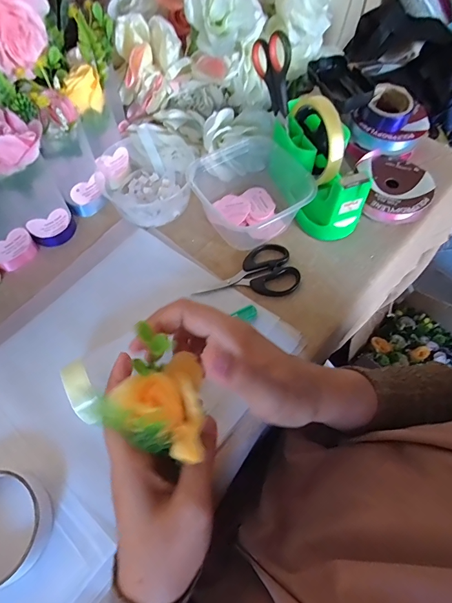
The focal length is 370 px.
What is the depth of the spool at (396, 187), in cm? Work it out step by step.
Endpoints: (358, 172), (428, 172)
Physical size: about 8.6 cm
Apparent size = 428 - 358 = 70 px
Depth = focal length * physical size / apparent size = 370 * 8.6 / 70 = 45.5 cm
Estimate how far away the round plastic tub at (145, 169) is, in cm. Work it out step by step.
Endpoints: (145, 123), (145, 227)
Physical size: about 12.6 cm
Apparent size = 227 - 123 = 104 px
Depth = focal length * physical size / apparent size = 370 * 12.6 / 104 = 44.8 cm
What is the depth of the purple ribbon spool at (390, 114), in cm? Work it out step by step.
Endpoints: (350, 123), (430, 123)
Physical size: about 10.1 cm
Apparent size = 430 - 350 = 80 px
Depth = focal length * physical size / apparent size = 370 * 10.1 / 80 = 46.7 cm
